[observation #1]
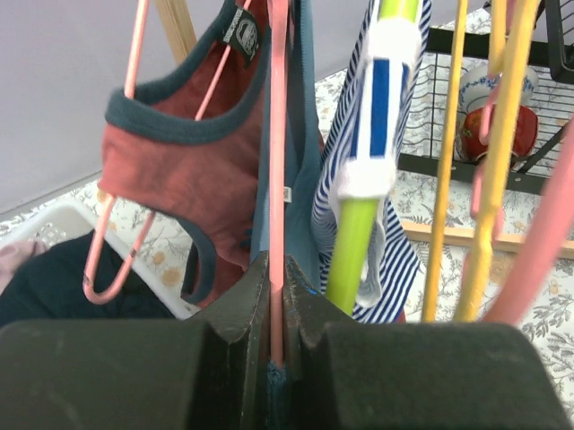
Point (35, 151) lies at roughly 565 mm from the camera.
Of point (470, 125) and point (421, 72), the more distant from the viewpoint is point (421, 72).
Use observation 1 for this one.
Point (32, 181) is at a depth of 608 mm.
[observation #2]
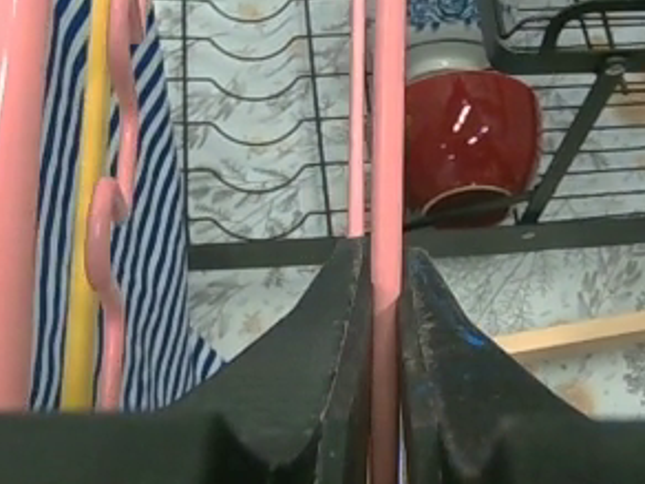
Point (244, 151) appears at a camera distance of 602 mm.
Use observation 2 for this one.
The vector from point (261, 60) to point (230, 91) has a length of 33 mm.
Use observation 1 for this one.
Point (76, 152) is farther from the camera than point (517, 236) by 101 mm.
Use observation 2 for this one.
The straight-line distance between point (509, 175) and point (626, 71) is 142 mm.
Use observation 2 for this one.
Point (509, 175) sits 507 mm from the camera.
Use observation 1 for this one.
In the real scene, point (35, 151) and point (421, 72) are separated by 698 mm, point to point.
